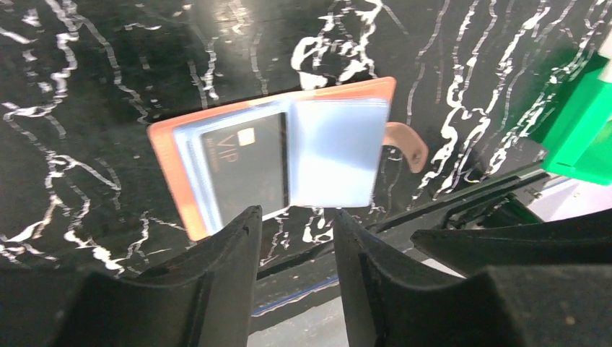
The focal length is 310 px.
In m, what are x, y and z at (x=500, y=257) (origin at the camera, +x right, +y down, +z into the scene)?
(0.108, 0.044, 0.167)

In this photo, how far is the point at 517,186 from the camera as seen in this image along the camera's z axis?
449 mm

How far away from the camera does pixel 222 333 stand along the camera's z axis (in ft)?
0.247

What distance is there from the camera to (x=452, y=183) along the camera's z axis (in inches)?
14.45

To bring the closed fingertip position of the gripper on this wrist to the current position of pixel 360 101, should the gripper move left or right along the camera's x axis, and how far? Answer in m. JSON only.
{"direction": "right", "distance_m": 0.041}

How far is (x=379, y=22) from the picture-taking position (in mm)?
191

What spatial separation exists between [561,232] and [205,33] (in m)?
0.199

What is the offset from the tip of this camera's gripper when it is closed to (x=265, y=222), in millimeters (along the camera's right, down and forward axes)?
(-28, 22, 121)

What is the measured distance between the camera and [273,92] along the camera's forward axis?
0.193m

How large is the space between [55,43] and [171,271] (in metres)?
0.125

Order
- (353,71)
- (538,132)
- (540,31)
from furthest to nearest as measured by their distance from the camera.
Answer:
(538,132)
(540,31)
(353,71)

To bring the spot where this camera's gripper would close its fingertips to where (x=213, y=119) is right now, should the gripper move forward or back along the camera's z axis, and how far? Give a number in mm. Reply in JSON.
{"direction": "forward", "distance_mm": 29}

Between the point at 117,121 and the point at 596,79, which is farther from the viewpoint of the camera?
the point at 596,79

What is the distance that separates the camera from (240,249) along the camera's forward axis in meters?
0.096

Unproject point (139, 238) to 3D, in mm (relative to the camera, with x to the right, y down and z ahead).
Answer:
(-116, 44, 224)

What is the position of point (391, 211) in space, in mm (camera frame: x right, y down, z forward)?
(102, 39, 350)

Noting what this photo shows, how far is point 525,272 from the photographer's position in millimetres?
33

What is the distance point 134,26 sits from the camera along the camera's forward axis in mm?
141

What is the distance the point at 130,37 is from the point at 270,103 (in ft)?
0.262

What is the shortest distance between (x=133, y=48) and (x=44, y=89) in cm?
4.4

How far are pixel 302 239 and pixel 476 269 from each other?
0.166m

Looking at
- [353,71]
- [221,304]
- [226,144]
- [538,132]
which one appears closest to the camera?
[221,304]

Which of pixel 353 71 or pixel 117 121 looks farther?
pixel 353 71

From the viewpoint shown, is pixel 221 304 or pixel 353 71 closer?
pixel 221 304

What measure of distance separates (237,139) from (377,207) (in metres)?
0.195

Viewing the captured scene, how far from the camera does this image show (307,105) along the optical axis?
198 millimetres

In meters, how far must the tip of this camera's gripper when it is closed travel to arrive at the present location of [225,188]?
0.074
